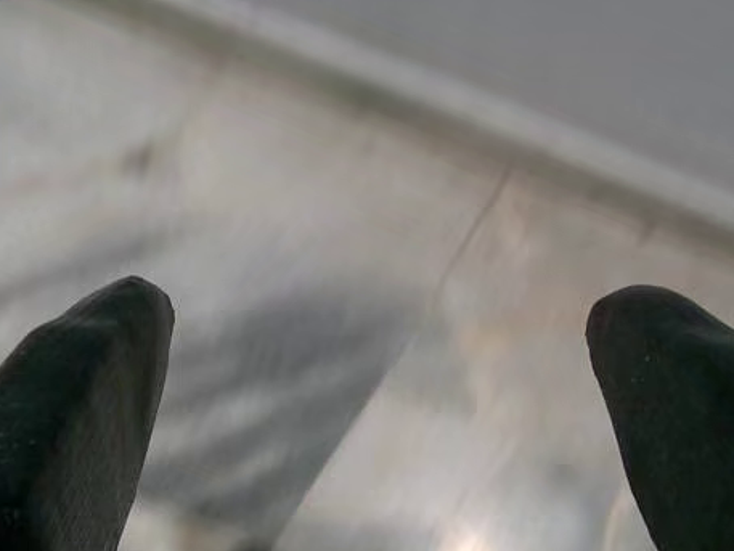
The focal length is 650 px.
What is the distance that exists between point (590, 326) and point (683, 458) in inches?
1.27

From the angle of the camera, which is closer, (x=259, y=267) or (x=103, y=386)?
(x=103, y=386)

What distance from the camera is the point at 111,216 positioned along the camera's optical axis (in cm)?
72.4

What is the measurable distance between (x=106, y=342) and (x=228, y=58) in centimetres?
78.5

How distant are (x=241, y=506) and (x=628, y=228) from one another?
553 millimetres

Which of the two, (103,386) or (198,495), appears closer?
(103,386)

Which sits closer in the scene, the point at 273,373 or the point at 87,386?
the point at 87,386

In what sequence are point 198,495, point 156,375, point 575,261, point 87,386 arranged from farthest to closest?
point 575,261, point 198,495, point 156,375, point 87,386

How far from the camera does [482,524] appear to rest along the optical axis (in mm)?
677

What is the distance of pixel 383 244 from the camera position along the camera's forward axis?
755 mm

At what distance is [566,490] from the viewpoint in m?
0.700

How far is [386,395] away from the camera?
2.293 ft

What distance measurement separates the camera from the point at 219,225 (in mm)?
735

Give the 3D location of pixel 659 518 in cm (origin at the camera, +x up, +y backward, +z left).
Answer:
(-3.0, -8.3, -3.6)

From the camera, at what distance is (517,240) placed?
0.781 meters

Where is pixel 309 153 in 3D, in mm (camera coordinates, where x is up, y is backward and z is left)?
(147, -783, 71)

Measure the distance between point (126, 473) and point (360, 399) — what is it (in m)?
0.625

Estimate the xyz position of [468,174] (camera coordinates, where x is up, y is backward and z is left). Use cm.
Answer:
(12.3, -80.1, -12.1)

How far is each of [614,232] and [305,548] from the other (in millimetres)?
509

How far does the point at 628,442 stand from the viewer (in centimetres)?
9.3

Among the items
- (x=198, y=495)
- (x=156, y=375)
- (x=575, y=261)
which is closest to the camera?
(x=156, y=375)

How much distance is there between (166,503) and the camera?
63.8 centimetres

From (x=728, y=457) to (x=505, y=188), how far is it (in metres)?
0.751
